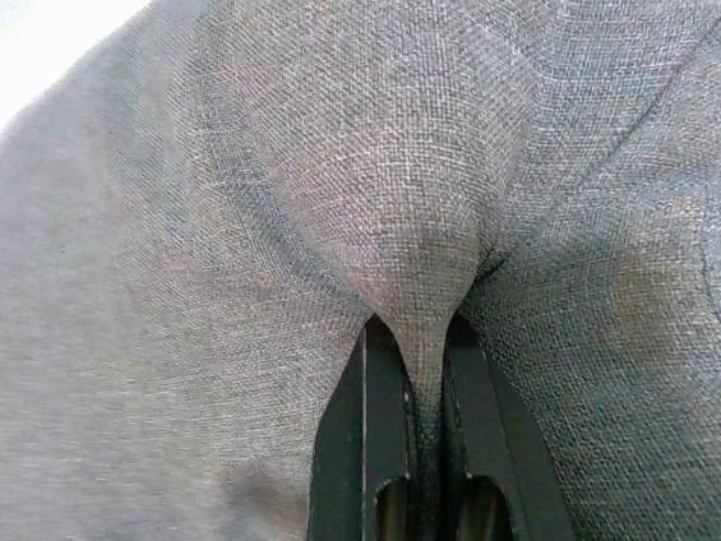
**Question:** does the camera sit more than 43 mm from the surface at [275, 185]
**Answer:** Yep.

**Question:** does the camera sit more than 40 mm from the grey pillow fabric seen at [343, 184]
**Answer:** Yep.

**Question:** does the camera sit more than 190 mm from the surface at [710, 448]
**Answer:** Nope.

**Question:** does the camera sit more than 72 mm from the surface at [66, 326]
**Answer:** Yep.

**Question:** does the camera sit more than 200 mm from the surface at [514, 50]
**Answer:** Nope.

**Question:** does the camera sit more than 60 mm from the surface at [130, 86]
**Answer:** Yep.

